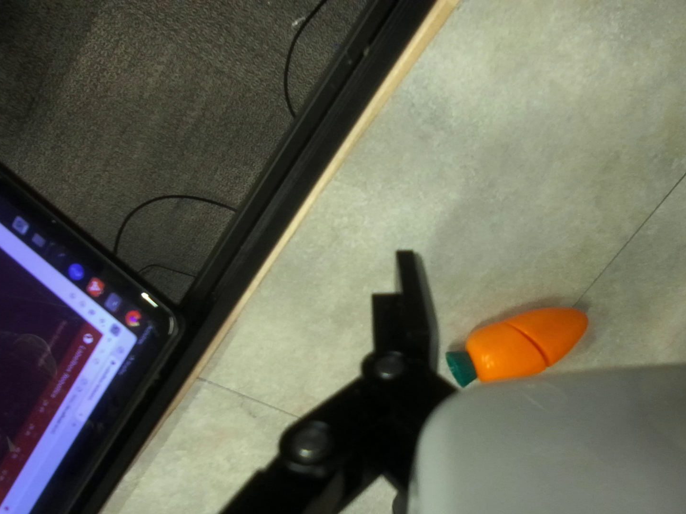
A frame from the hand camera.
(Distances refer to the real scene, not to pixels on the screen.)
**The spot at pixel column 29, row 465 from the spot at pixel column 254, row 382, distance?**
Best guess: 11.7 centimeters.

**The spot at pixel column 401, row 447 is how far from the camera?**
About 10.8 centimeters.

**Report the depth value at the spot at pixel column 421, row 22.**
The spot at pixel column 421, row 22 sits about 21.8 centimeters away.

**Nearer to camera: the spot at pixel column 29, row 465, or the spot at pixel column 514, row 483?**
The spot at pixel column 514, row 483 is nearer the lens.

